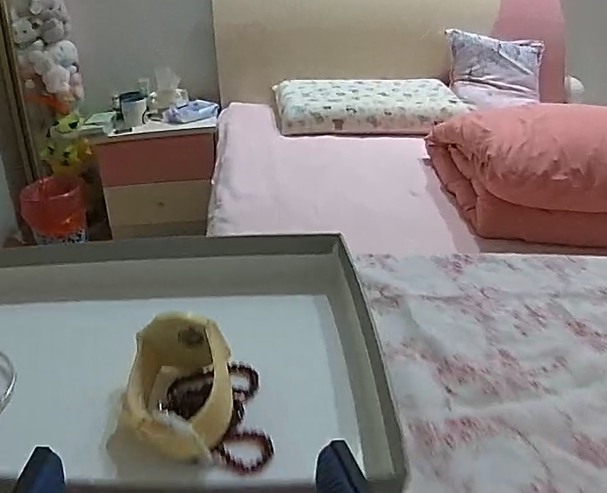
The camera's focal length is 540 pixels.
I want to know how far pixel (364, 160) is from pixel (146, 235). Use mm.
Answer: 935 millimeters
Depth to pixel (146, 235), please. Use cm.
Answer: 201.0 centimeters
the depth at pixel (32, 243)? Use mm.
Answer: 2052 millimeters
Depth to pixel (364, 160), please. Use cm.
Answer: 152.0 centimeters
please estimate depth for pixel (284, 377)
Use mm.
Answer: 284 millimeters
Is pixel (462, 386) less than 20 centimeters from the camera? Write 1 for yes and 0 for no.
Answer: 0
